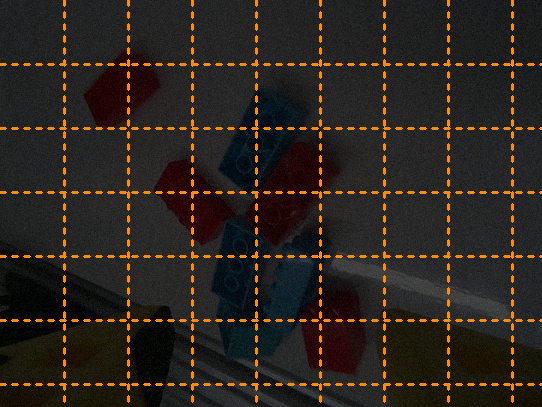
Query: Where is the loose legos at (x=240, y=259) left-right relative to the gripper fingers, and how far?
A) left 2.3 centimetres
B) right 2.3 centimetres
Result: A
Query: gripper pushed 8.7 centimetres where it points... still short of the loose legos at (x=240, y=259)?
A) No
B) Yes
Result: B
